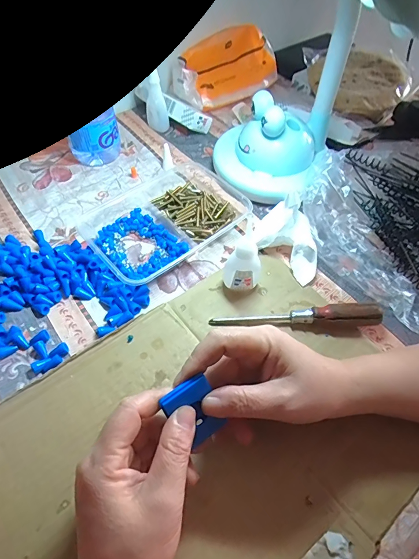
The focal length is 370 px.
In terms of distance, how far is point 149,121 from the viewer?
0.537 metres

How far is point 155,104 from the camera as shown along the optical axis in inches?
20.09

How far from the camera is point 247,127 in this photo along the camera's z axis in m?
0.456

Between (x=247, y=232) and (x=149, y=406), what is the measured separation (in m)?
0.245

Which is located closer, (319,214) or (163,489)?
(163,489)

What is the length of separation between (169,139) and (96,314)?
30.2cm

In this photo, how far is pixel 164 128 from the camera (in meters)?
0.535

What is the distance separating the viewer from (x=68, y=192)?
17.95 inches

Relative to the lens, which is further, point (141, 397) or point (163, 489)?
point (141, 397)

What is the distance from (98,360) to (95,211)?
19.4cm

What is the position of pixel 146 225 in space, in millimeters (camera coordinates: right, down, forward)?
(-71, -61, 414)

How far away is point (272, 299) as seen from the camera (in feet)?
1.199

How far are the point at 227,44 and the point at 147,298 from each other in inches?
17.02

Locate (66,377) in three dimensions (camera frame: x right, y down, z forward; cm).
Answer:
(-12.1, 8.2, 31.0)

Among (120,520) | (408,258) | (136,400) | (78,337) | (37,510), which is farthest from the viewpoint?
(408,258)

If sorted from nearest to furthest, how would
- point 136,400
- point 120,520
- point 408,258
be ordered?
1. point 120,520
2. point 136,400
3. point 408,258

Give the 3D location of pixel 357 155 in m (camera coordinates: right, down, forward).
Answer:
(0.190, -0.159, 0.473)

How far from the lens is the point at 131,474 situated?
0.216 metres

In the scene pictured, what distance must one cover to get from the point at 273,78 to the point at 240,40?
8.1cm

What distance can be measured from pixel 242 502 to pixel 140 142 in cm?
45.4

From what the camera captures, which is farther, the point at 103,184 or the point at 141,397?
the point at 103,184

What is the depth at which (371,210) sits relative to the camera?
0.424 meters

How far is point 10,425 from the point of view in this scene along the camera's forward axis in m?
0.286
